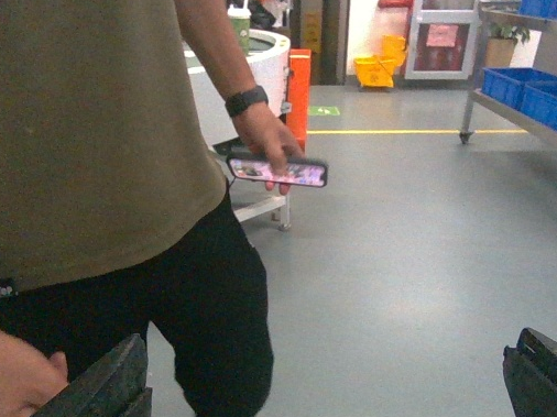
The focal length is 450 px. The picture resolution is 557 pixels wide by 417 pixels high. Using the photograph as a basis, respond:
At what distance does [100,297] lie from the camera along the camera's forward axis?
0.474m

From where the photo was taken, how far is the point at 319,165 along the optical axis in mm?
659

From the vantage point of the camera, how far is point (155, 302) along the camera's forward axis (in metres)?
0.531

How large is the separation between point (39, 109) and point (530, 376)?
1.315ft

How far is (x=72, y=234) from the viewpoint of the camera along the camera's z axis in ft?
1.389

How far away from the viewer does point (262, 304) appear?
2.149 ft

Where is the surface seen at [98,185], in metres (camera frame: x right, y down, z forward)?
(-0.168, -0.021, 0.423)

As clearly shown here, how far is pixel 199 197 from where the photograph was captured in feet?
1.841

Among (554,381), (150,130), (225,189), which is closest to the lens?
(554,381)

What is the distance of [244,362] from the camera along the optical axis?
669 mm

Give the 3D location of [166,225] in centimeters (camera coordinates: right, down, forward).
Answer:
(-12.1, 1.9, 48.5)

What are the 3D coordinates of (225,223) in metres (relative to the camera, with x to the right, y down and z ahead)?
(-0.072, 0.022, 0.603)

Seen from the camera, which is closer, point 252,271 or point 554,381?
point 554,381

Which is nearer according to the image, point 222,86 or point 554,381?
point 554,381

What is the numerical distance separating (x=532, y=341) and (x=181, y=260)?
484mm

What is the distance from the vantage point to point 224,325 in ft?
1.980

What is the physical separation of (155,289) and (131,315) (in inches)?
1.54

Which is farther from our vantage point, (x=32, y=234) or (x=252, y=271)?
(x=252, y=271)

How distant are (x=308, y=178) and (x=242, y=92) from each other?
0.155 metres

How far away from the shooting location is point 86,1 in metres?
0.379

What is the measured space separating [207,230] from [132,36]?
0.247 m

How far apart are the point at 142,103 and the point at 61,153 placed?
9.1 centimetres

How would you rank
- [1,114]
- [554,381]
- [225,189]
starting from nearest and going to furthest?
[554,381] → [1,114] → [225,189]
